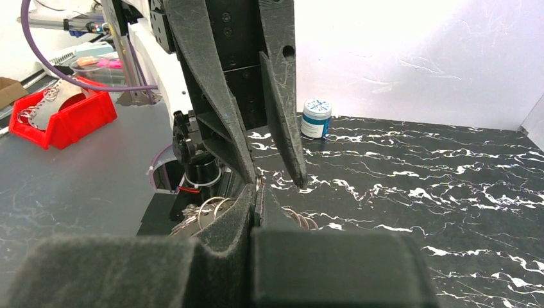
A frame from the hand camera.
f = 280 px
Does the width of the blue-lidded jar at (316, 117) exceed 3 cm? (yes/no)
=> yes
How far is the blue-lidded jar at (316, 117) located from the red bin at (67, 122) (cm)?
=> Somewhere around 51.7 cm.
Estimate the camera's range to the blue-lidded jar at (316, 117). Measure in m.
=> Maybe 0.608 m.
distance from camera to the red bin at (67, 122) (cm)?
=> Approximately 56.3 cm.
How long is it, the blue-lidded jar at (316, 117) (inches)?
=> I'd put the blue-lidded jar at (316, 117) at 3.6 in.
